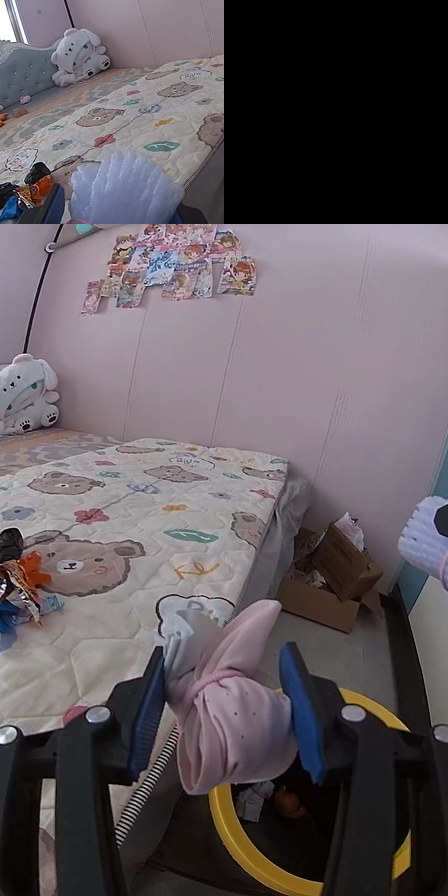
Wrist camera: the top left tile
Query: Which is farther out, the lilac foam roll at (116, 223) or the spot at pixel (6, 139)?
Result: the spot at pixel (6, 139)
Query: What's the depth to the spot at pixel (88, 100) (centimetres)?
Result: ~153.1 cm
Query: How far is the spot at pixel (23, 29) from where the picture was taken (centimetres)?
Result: ~243.5 cm
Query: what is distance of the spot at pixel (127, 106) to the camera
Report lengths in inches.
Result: ~42.0 in
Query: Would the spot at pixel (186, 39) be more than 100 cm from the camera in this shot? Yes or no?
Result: yes
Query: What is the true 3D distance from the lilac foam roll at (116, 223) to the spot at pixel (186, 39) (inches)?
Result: ~70.8 in
